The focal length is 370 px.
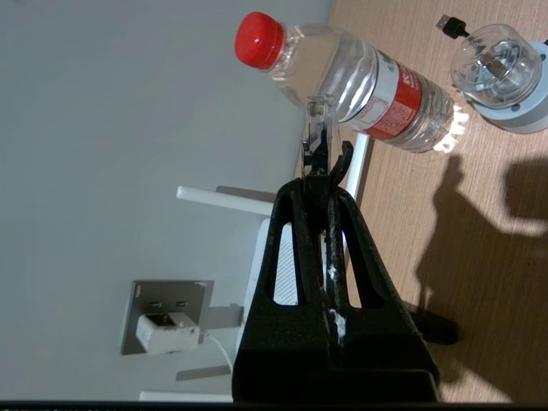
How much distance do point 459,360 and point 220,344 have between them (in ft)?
1.050

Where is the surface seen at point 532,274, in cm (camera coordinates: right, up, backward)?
(20.0, -5.3, -27.9)

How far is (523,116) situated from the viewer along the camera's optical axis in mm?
265

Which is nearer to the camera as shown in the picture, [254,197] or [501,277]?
[501,277]

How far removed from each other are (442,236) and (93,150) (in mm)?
358

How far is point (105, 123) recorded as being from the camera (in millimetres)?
386

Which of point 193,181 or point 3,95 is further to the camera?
point 193,181

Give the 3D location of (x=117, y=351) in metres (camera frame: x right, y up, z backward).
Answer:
(-0.186, -0.174, -0.440)

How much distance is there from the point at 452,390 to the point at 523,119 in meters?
0.233

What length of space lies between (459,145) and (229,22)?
0.969 ft

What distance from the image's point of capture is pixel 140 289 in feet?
1.430

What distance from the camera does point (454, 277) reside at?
1.084ft

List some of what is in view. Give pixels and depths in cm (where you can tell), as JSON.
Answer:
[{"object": "white adapter", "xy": [166, 332], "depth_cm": 42.0}, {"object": "grey wall socket", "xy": [189, 293], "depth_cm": 47.5}, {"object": "router", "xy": [285, 272]}]

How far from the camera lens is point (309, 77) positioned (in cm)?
26.6

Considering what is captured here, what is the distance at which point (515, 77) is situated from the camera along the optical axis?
0.254m

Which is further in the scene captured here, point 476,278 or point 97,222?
point 97,222

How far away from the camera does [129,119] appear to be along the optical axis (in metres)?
0.399

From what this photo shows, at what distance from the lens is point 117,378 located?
446 mm
